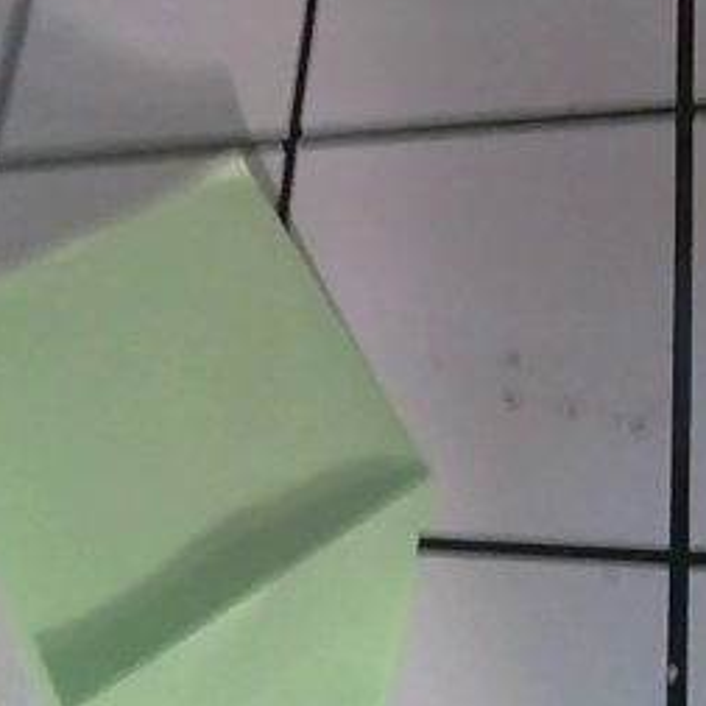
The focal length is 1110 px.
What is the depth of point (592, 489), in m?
0.231
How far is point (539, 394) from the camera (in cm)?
24.2
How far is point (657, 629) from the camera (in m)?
0.217
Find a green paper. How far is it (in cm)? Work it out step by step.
Pixel: (185, 472)
Edge pixels: (22, 640), (426, 492)
Apparent size = sqrt((426 - 22)**2 + (640 - 492)**2) = 430 px
Real size ~ 10.0 cm
Depth = focal length * real size / apparent size = 1110 * 10.0 / 430 = 25.8 cm
